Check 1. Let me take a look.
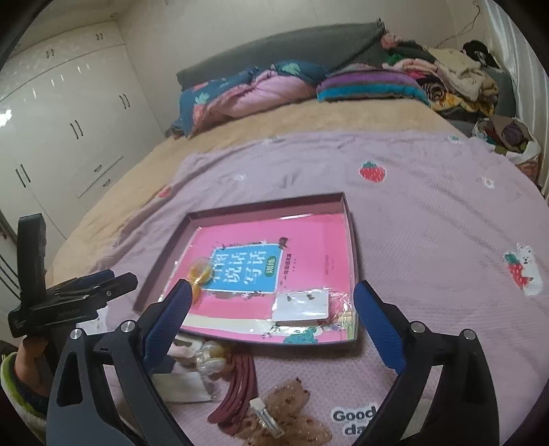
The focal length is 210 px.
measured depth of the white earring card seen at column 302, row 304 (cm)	23
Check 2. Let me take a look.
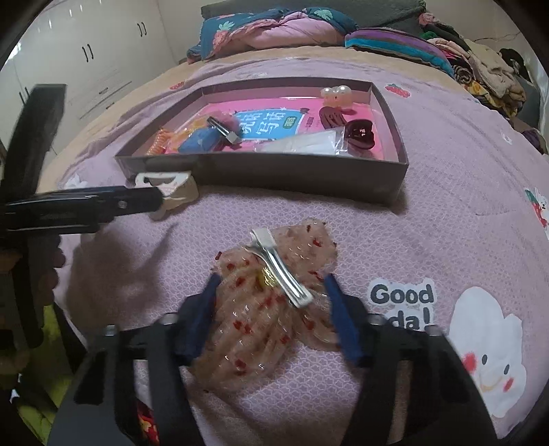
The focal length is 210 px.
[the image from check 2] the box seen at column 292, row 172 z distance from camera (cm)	15
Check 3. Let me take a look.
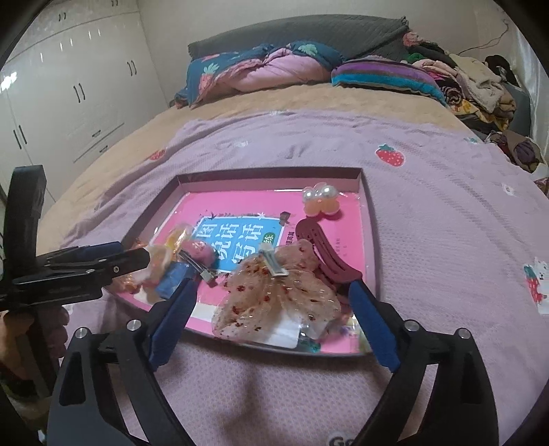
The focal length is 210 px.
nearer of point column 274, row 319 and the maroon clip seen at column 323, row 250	point column 274, row 319
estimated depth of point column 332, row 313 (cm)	14
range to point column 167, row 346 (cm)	7
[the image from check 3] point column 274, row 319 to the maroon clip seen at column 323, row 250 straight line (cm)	9
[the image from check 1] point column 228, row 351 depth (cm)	21
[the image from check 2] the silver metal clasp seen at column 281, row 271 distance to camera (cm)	10
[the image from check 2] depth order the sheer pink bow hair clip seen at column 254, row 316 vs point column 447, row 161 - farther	point column 447, row 161
